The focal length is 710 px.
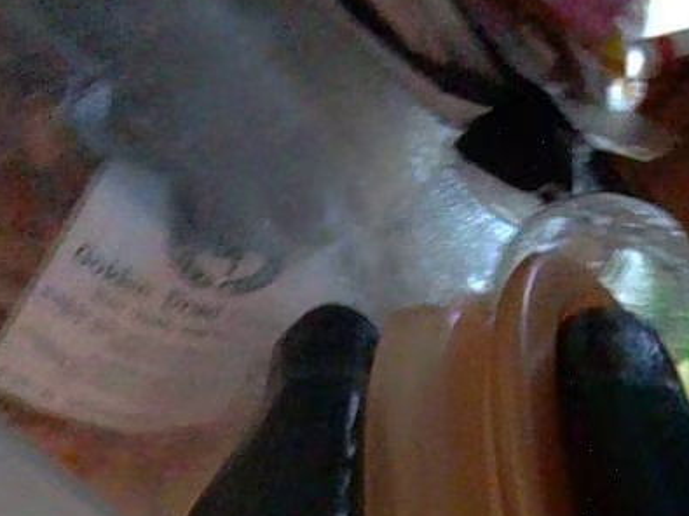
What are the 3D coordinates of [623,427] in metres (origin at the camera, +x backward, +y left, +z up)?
(-0.065, -0.027, -0.016)

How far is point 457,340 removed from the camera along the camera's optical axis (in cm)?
8.5

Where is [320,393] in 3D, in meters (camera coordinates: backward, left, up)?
(-0.073, 0.002, -0.014)

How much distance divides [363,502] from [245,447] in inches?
0.51

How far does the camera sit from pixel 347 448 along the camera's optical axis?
0.068 m

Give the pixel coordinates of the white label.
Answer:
(142, 319)

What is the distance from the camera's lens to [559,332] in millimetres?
83

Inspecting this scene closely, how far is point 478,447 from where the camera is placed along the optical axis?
0.072 m

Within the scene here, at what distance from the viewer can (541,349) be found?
0.080m

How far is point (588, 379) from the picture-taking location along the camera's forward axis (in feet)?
0.237

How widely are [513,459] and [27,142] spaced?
12.4cm

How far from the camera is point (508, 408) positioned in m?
0.072

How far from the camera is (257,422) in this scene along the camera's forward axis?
74mm

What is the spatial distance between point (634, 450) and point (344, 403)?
0.095 feet
